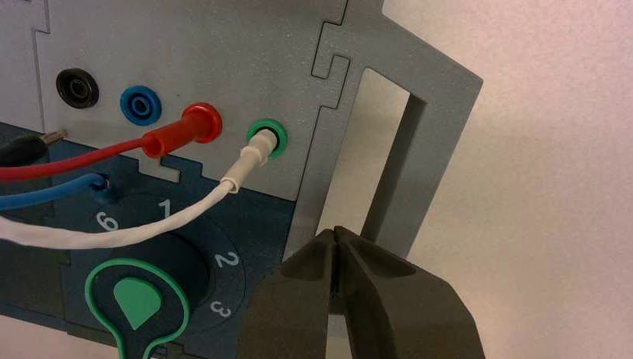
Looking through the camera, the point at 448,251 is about 22.9 cm away.
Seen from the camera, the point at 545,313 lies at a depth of 24.1 cm.
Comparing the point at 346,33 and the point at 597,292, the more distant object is the point at 597,292.
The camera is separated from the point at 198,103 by 11.2 cm.
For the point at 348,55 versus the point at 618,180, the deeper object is the point at 618,180.
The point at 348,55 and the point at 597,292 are 25.3 cm apart.
